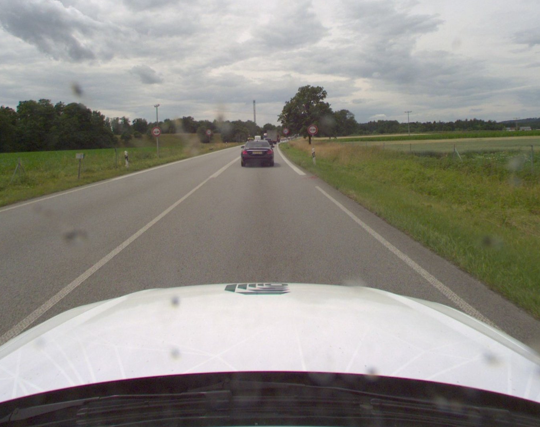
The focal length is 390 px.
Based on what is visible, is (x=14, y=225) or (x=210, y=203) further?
(x=210, y=203)

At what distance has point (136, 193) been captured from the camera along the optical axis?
35.6ft

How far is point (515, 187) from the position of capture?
12043 mm

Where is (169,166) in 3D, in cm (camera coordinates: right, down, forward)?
(-597, -271, 2225)

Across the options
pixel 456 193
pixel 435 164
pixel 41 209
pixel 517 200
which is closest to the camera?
pixel 41 209

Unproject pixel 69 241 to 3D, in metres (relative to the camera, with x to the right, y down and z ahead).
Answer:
(-3.07, 0.41, 5.91)

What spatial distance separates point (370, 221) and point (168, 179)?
9.53 m

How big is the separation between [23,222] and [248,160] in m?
13.5

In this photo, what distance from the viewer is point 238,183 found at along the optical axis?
13128mm

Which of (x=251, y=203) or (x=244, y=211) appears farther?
(x=251, y=203)

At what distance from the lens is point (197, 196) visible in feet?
34.0

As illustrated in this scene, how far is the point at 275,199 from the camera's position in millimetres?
9644

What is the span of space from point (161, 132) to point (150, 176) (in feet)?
46.1

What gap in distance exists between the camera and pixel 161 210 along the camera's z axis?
27.0 feet

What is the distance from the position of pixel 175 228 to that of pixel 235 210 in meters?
1.89

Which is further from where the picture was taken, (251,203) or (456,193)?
(456,193)

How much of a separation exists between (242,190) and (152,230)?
503 centimetres

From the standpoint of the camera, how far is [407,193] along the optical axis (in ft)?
36.3

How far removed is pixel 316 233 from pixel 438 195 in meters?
6.36

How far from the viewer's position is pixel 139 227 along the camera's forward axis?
22.0ft

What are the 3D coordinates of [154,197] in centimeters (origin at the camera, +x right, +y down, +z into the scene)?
(-310, -43, 1022)

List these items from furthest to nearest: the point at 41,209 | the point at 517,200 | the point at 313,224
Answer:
the point at 517,200
the point at 41,209
the point at 313,224

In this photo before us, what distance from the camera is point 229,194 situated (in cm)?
1052
